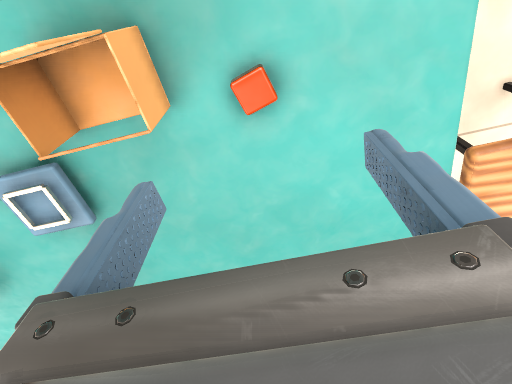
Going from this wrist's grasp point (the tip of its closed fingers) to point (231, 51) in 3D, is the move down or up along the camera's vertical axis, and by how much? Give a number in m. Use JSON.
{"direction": "up", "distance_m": 0.166}

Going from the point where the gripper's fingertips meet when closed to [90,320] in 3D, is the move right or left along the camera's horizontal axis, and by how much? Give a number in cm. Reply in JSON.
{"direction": "left", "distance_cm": 3.8}

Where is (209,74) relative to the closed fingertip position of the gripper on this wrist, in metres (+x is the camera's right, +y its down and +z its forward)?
(-0.061, -0.143, 0.221)

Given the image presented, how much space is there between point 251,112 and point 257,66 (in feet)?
0.185

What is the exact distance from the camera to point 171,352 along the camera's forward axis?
54 millimetres

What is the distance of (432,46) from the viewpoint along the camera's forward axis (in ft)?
1.180

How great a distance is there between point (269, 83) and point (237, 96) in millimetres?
44

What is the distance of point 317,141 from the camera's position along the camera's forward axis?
429mm

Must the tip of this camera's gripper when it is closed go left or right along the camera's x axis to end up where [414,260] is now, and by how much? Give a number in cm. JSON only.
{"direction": "right", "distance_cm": 3.1}

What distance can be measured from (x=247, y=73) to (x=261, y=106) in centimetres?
4.4

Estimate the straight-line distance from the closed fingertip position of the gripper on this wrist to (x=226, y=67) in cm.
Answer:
26.7

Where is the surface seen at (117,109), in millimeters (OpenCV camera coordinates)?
(-190, -113, 394)

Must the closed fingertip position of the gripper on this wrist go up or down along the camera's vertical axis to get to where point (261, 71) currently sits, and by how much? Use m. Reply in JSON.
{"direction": "up", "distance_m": 0.137}

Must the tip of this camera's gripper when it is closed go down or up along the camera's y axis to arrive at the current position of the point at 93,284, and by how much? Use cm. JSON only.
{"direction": "down", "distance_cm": 4.1}

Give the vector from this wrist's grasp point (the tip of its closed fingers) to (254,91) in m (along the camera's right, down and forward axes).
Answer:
(-0.003, -0.117, 0.211)

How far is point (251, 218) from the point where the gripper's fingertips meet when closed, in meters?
0.362

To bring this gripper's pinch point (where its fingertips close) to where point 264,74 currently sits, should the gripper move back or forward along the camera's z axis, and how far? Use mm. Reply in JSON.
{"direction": "forward", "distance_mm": 201}

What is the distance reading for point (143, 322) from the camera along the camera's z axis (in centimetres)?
6.1

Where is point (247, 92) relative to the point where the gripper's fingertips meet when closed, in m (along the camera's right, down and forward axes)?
(-0.011, -0.116, 0.212)

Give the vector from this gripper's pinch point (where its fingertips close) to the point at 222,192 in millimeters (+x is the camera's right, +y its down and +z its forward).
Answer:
(-56, 11, 325)
